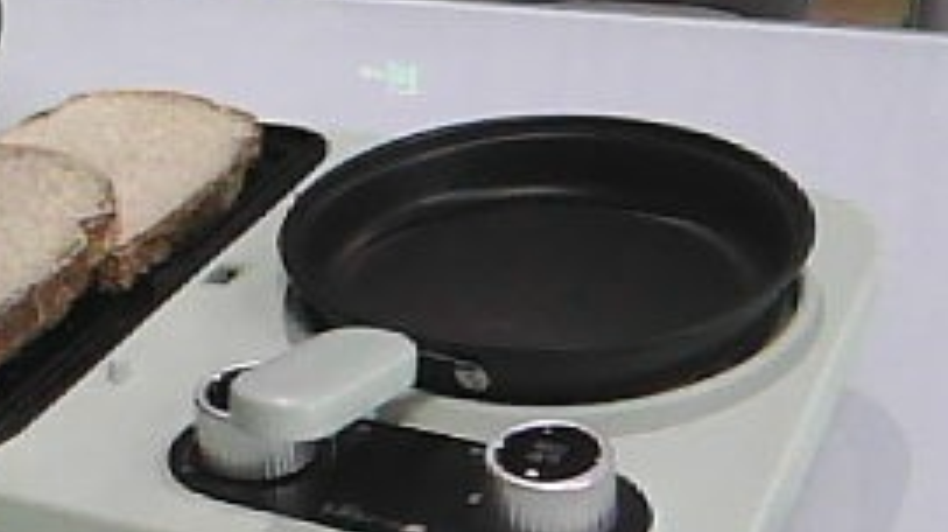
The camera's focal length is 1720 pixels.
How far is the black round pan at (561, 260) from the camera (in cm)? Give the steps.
Real span: about 15.6 cm
Opposite edges: (285, 259), (806, 259)
Span in pixels = 806 - 285 = 521 px
Distance = focal length * real span / span in pixels = 1720 * 15.6 / 521 = 51.5 cm
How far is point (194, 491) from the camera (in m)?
0.457
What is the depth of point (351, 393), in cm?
42.5
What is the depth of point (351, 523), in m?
0.439
